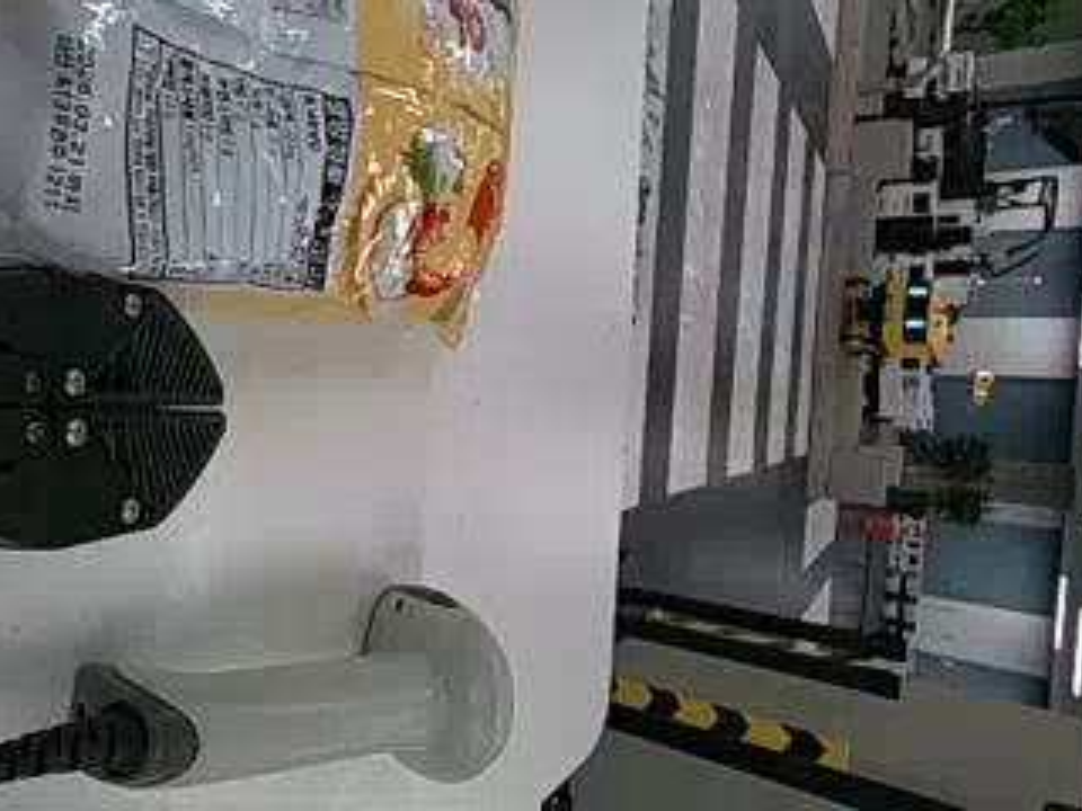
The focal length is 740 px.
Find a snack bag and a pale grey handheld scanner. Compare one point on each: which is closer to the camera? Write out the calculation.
Snack bag: pixel (241, 150), depth ~ 18.3 cm
Pale grey handheld scanner: pixel (410, 701), depth ~ 25.6 cm
Compare the depths: 18.3 < 25.6
Closer to the camera: snack bag
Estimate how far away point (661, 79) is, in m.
2.642
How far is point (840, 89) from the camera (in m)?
5.654
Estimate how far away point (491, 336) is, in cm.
39.5
